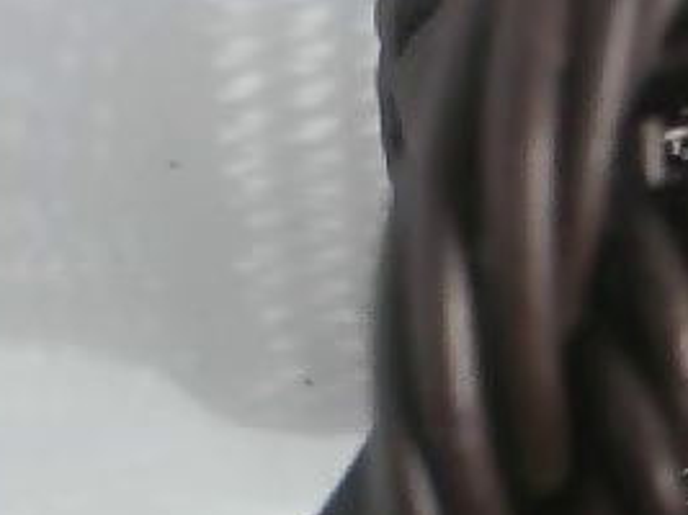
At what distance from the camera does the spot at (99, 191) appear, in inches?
8.4 inches.
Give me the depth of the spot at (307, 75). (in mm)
214 millimeters.
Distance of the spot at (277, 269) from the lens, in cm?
22.6 centimeters.
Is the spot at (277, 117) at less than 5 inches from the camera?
No.
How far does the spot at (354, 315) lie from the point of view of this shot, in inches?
9.2 inches.
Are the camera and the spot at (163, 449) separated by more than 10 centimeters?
Yes.
